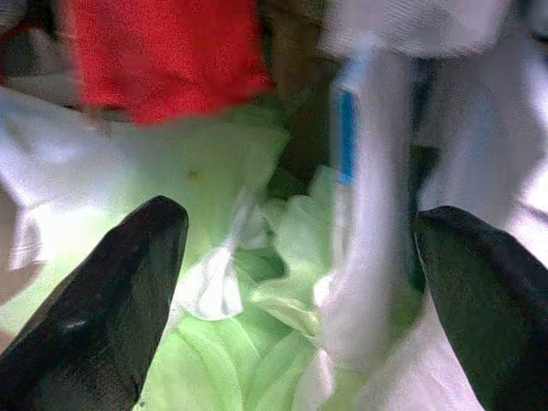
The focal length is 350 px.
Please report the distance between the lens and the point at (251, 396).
31.0 cm
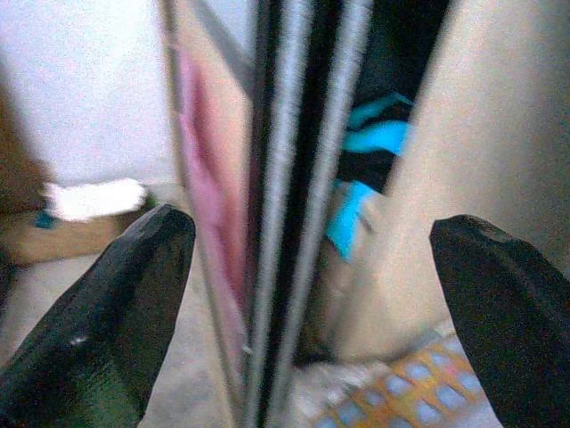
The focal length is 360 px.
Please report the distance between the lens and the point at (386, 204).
33.8 cm
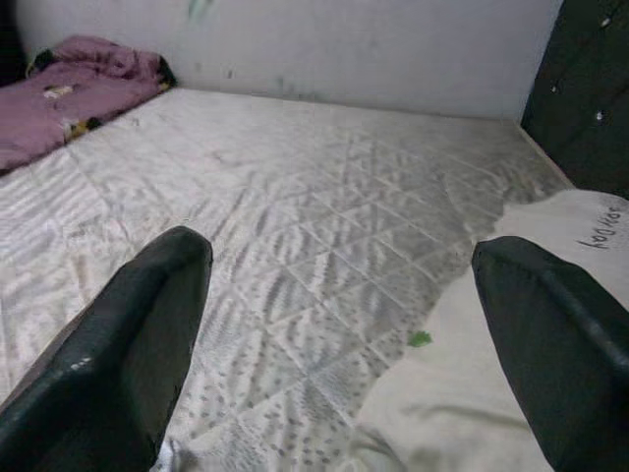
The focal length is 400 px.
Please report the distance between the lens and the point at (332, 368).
49.0 cm
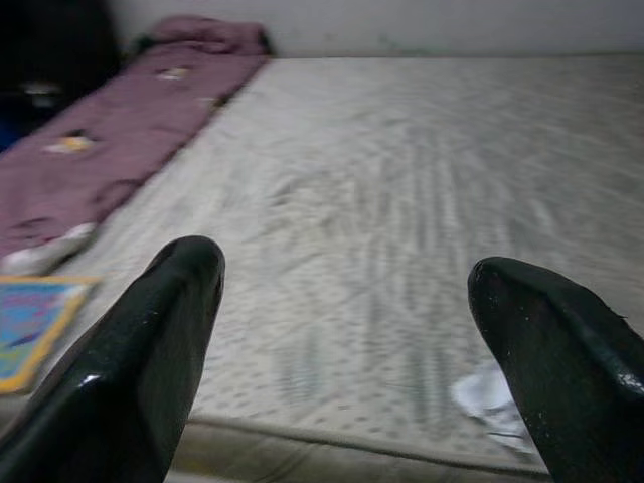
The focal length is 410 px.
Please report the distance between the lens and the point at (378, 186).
73.2 cm
